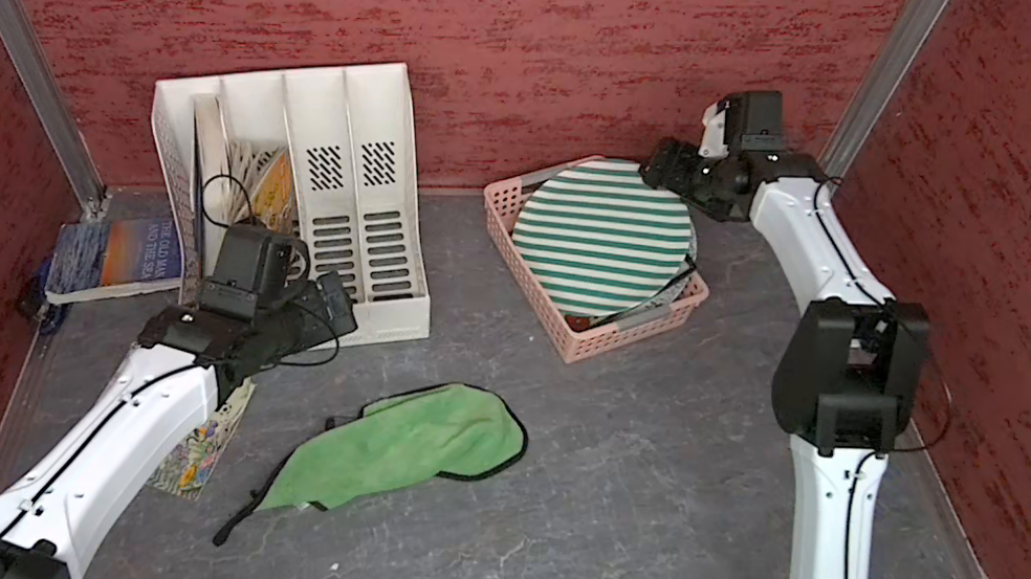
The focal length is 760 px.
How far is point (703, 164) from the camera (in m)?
0.93
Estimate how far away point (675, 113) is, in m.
1.15
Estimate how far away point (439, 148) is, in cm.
121.2
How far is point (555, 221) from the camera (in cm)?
113.3
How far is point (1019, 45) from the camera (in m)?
0.86
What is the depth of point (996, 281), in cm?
88.7
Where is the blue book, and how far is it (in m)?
(80, 248), 1.134 m
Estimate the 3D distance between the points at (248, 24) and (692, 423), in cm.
79.2
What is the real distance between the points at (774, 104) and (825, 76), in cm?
31.0
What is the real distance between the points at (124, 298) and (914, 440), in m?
1.11
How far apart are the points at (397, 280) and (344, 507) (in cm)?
34.7
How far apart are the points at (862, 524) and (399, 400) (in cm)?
52.7
